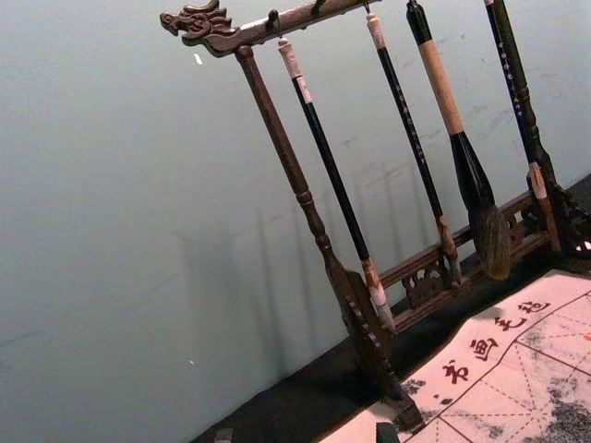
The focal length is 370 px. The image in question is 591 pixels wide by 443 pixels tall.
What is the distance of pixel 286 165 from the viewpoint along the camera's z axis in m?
0.23

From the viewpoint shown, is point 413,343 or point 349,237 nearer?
point 413,343

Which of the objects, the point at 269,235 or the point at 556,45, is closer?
the point at 269,235

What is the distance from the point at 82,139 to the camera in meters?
0.29

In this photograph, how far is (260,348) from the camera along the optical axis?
1.117 ft

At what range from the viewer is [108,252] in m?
0.30

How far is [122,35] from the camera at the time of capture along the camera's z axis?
0.29 meters

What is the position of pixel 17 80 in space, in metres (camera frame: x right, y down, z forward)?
(-0.212, -0.103, 0.273)

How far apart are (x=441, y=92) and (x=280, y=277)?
0.677 feet

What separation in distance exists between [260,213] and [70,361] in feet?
0.65

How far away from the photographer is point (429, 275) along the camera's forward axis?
27.7 centimetres

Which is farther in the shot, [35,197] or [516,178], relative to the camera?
[516,178]

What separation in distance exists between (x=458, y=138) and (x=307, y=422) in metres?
0.23

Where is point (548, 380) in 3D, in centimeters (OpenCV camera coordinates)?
(15.0, 9.9, 21.5)

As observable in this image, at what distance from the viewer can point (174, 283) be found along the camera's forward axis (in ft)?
1.03

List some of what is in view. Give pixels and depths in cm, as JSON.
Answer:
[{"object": "sheet", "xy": [481, 370], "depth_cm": 23.6}]

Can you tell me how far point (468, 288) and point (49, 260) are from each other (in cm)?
32.4

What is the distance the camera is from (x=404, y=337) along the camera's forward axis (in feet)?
0.92
